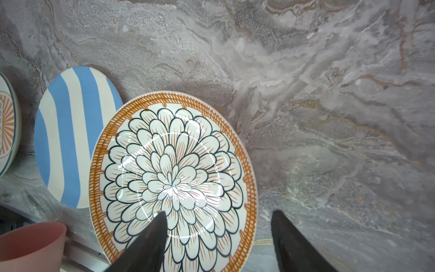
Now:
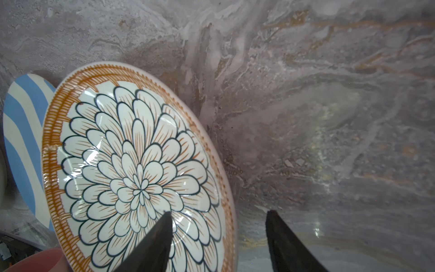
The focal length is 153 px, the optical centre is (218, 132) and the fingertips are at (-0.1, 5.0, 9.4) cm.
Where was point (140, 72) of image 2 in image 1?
[211, 108]
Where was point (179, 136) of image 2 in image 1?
[218, 153]
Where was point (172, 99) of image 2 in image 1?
[229, 131]
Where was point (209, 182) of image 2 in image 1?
[234, 190]
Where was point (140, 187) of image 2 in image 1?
[171, 183]
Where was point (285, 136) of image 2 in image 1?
[290, 172]
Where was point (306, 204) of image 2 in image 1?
[295, 219]
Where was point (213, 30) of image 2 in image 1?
[256, 91]
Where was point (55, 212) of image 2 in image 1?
[92, 188]
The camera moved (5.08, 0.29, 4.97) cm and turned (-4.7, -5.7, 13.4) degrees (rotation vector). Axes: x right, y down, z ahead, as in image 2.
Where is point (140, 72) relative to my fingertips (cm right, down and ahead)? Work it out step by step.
Match in image 1: (211, 108)
Lens distortion: small
Corrected for the turn = (211, 108) rotated by (4.7, 5.7, -13.4) degrees = (219, 96)
Shift in x = 219 − 140 = 79 px
Pixels from centre = 219 − 218 = 1 px
Depth = (focal length × move right − pixels from centre × move ahead) ÷ shift = (153 × 5.08 − 1 × 4.97) ÷ 79 = (777.24 − 4.97) ÷ 79 = 772.27 ÷ 79 = 9.8 cm
Right of the camera ≈ -5.0 cm
Down from the camera ≈ -3.6 cm
Offset = (right, down, depth) − fingertips = (-5.0, -3.6, 9.8) − (-0.1, 5.0, 9.4) = (-4.9, -8.6, 0.4) cm
Would closing now pinch that exact spot? no
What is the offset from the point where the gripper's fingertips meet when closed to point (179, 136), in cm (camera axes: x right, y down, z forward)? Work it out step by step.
Match in image 1: (218, 153)
Lens distortion: small
Corrected for the turn = (218, 153) rotated by (4.7, 5.7, -13.4) degrees = (236, 138)
Shift in x = 236 − 179 = 57 px
Pixels from centre = 236 − 218 = 18 px
Depth = (focal length × move right − pixels from centre × move ahead) ÷ shift = (153 × 5.08 − 18 × 4.97) ÷ 57 = (777.24 − 89.46) ÷ 57 = 687.78 ÷ 57 = 12.1 cm
Right of the camera = (x − centre x) × depth ÷ focal length = (179 − 218) × 12.1 ÷ 153 = -3.1 cm
Down from the camera = (y − centre y) × depth ÷ focal length = (136 − 132) × 12.1 ÷ 153 = 0.3 cm
Offset = (right, down, depth) − fingertips = (-3.1, 0.3, 12.1) − (-0.1, 5.0, 9.4) = (-3.0, -4.7, 2.7) cm
Would closing now pinch that exact spot? no
